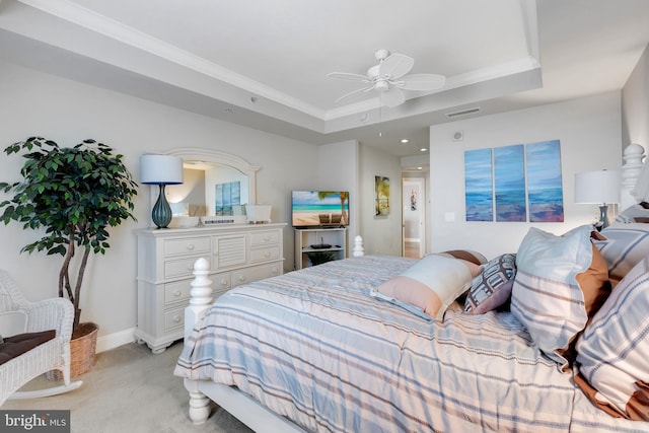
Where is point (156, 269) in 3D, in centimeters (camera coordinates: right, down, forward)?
(-154, 48, 271)

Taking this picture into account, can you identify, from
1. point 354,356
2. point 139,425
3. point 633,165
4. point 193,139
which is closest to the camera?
point 354,356

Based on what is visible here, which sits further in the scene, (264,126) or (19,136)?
(264,126)

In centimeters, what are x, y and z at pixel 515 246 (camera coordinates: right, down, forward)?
(233, 37, 360)

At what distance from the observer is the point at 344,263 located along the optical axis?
8.32 feet

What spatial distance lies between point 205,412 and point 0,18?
9.23ft

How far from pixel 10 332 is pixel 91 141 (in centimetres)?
165

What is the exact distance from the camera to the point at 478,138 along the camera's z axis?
377 centimetres

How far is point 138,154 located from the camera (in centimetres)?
304

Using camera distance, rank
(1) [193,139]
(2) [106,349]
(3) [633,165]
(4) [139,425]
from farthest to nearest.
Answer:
(1) [193,139]
(2) [106,349]
(3) [633,165]
(4) [139,425]

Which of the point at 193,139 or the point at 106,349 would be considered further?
the point at 193,139

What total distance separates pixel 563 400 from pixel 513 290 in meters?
0.46

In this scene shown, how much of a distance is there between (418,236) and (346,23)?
6904 mm

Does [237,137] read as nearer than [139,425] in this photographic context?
No

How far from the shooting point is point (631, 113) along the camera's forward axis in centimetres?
267

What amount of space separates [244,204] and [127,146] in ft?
4.91

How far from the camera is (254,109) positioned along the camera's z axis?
3.48 metres

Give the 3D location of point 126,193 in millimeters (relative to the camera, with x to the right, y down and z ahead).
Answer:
(-1797, -211, 2674)

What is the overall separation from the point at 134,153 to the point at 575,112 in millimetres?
4704

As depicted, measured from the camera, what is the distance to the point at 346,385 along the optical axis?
1.16m

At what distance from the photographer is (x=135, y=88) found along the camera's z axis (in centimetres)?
281

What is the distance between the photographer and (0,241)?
7.49 ft

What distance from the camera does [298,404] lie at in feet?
4.19
